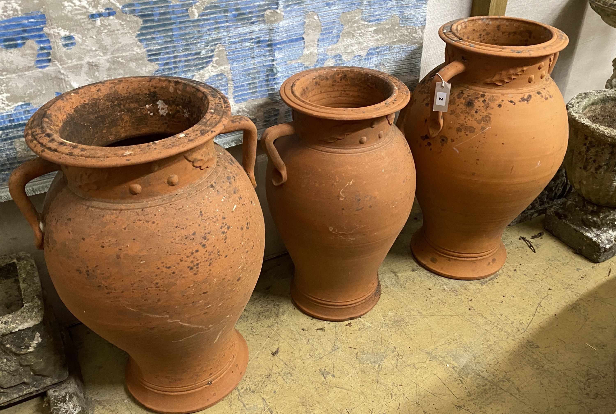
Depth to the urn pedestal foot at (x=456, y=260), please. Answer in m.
approx. 2.12 meters

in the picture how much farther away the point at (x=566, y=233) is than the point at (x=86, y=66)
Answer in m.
approx. 0.61 meters

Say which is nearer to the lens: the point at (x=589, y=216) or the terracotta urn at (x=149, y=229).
the terracotta urn at (x=149, y=229)

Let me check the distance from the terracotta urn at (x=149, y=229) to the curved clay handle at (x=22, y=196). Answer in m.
approx. 0.27 meters

